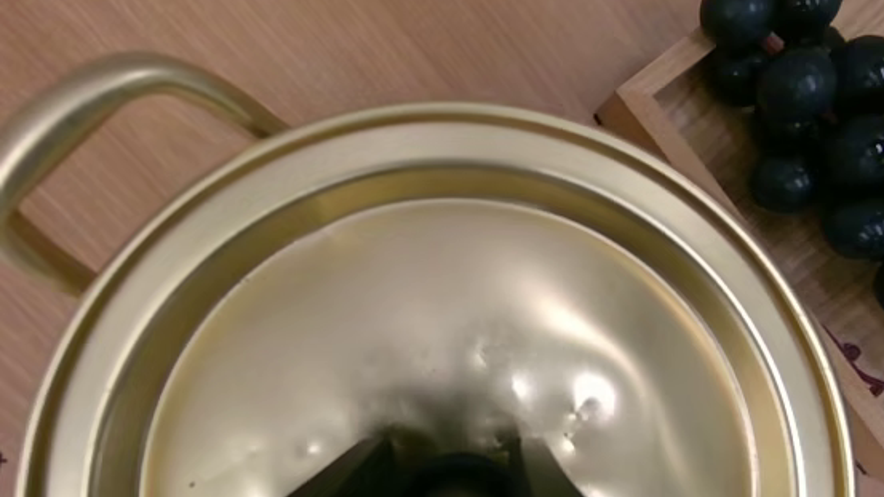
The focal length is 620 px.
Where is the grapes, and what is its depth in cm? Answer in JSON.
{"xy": [872, 174], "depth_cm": 16.9}
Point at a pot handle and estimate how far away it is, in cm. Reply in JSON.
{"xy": [96, 93], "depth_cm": 10.2}
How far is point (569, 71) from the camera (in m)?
0.205
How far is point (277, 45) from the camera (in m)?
0.193
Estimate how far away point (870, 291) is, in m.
0.210
